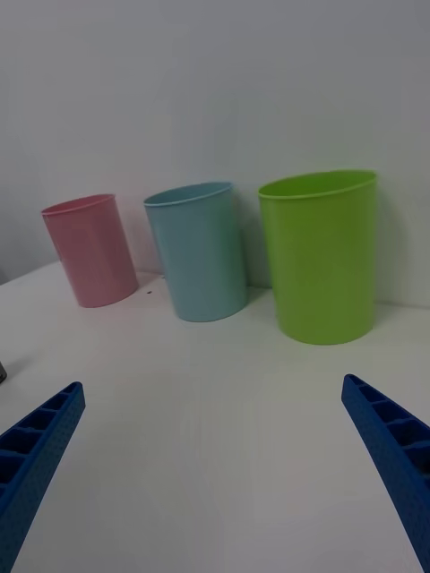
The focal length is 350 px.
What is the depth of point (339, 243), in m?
0.424
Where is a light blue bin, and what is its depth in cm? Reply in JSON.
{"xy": [199, 252], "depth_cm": 56.1}
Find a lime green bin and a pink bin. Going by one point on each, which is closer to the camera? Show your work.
Lime green bin: pixel (320, 255), depth ≈ 43.3 cm
Pink bin: pixel (89, 250), depth ≈ 70.2 cm
Depths: 43.3 < 70.2
Answer: lime green bin
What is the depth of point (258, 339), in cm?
55.3
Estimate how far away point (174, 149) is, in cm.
66.4
